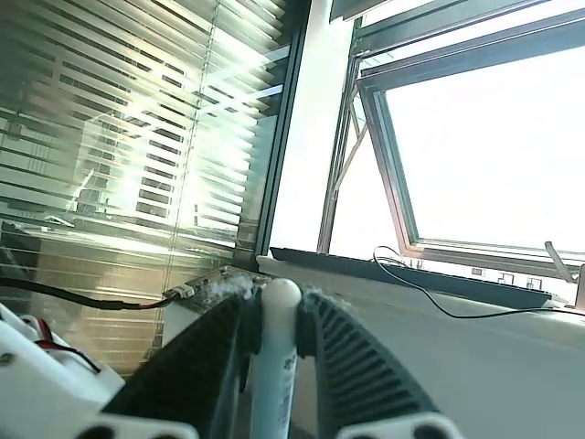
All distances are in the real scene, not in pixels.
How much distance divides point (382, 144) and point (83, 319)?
0.752 m

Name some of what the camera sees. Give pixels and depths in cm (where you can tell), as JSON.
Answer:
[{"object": "pen", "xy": [274, 365], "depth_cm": 12.2}, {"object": "open window", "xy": [483, 138]}]

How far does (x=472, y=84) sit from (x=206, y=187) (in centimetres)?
57.2

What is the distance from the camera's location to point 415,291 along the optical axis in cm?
53.1

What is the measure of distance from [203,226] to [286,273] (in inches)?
7.46

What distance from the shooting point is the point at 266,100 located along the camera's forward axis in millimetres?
858

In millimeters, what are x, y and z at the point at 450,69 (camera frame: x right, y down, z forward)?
(293, -301, 823)

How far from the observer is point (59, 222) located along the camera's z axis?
63.4 cm

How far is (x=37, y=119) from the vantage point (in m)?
0.605

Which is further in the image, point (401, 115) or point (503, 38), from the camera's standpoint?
point (401, 115)

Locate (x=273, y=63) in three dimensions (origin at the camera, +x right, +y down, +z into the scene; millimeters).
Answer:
(-61, -326, 859)

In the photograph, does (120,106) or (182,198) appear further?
(182,198)

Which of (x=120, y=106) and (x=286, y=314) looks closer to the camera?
(x=286, y=314)

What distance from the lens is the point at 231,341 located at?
10.1 cm

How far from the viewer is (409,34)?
83.1cm

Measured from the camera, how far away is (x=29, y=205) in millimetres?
607

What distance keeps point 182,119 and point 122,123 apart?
0.342 feet

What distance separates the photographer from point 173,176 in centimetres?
74.4
